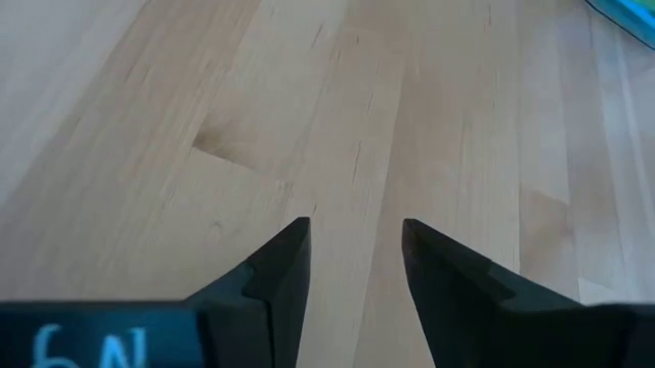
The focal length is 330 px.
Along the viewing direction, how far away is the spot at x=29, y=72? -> ~0.13 m
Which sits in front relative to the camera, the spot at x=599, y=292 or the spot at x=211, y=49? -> the spot at x=211, y=49
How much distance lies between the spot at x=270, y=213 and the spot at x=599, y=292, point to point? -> ~0.21 m
